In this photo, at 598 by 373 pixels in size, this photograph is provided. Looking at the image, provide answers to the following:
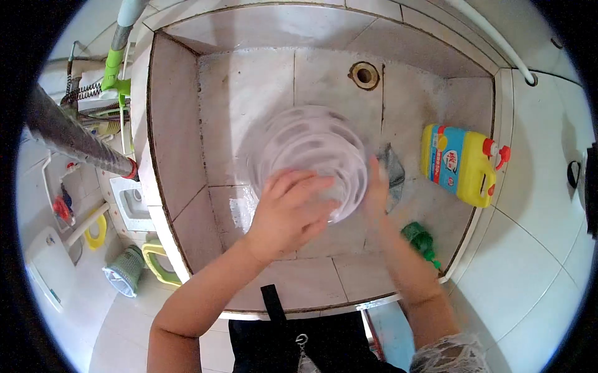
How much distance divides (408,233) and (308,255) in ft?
0.97

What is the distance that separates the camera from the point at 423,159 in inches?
16.78

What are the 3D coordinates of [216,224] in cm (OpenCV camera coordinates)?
(-23.0, 8.1, 43.0)

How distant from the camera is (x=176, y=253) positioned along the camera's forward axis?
25.3 cm

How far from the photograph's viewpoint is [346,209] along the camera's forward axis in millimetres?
305

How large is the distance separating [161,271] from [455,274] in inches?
63.49

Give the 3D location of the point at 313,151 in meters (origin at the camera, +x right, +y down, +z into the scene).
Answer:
(0.007, -0.058, 0.270)

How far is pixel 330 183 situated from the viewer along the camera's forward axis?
0.25 metres

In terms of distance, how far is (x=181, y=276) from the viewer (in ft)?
0.89

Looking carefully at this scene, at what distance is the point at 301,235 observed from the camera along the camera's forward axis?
231 millimetres

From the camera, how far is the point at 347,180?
27.3cm

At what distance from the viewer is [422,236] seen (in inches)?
19.72

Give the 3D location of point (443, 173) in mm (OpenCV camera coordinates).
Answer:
(308, -42, 358)

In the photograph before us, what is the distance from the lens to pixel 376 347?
0.74 metres
